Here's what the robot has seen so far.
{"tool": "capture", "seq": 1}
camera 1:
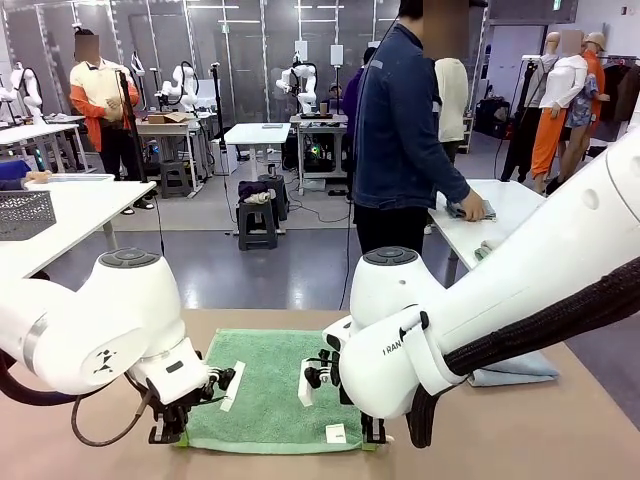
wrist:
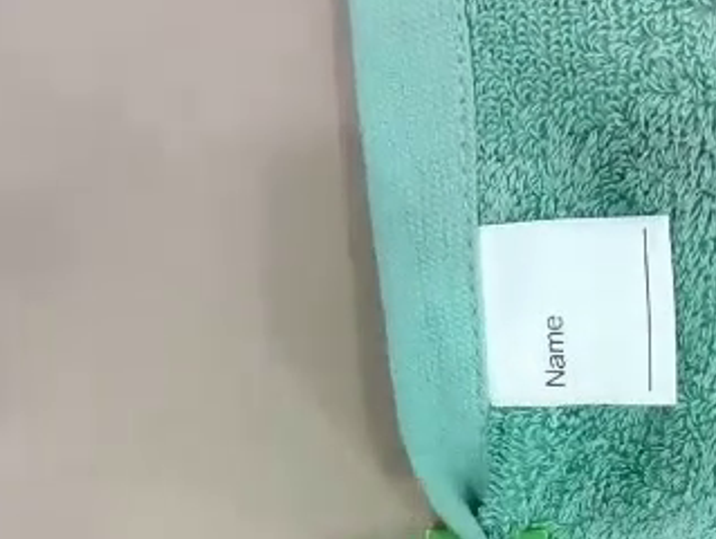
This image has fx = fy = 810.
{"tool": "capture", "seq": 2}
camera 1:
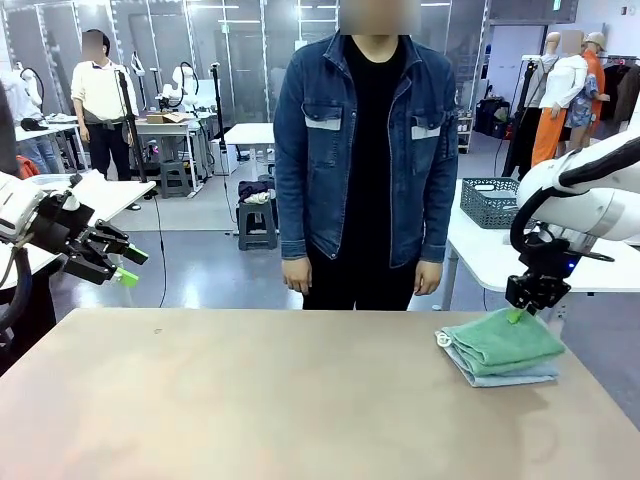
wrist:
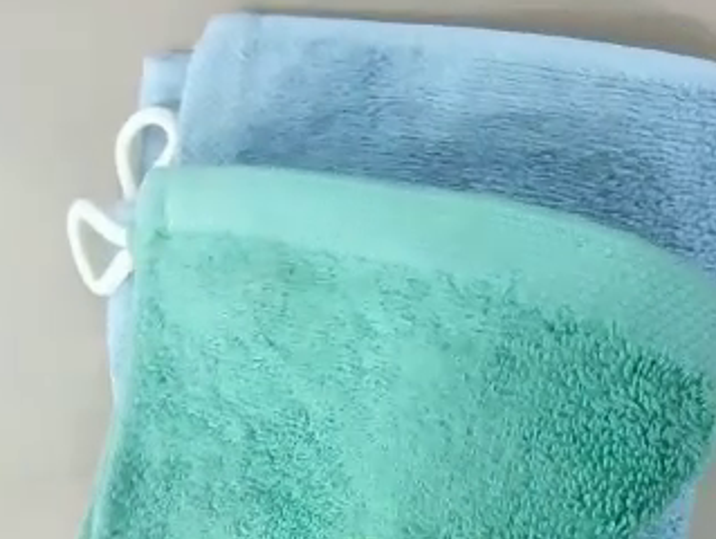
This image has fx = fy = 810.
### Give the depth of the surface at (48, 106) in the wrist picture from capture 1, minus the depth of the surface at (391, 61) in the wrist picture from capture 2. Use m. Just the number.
-0.078

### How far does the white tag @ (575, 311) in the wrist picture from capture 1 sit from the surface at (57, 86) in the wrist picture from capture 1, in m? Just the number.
0.098

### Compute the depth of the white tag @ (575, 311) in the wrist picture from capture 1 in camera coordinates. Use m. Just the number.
0.133

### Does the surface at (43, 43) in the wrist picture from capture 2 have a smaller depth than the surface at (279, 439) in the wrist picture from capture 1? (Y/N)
N.

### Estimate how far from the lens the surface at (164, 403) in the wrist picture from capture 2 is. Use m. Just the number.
0.196

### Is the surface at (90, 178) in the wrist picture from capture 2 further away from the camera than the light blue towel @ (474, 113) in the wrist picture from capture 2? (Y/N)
Y.

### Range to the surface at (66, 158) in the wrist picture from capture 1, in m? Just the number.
0.139

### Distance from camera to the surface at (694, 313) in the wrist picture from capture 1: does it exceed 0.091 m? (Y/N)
Y.

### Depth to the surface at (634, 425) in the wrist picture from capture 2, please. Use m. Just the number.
0.141

